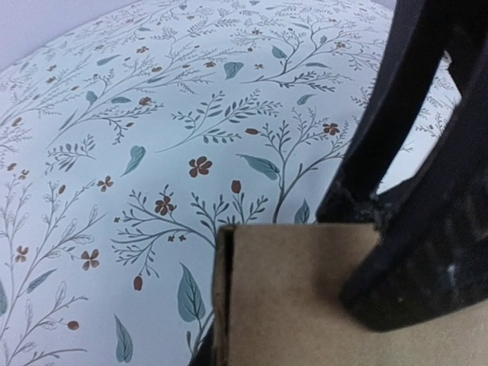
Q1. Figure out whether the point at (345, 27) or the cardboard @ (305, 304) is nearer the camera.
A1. the cardboard @ (305, 304)

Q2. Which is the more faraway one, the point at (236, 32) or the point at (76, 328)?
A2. the point at (236, 32)

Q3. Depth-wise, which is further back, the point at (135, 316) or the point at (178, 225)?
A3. the point at (178, 225)

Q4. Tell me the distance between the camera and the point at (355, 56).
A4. 0.265 m

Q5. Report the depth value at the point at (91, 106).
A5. 0.213 m

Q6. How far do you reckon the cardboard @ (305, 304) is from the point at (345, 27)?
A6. 0.397 m

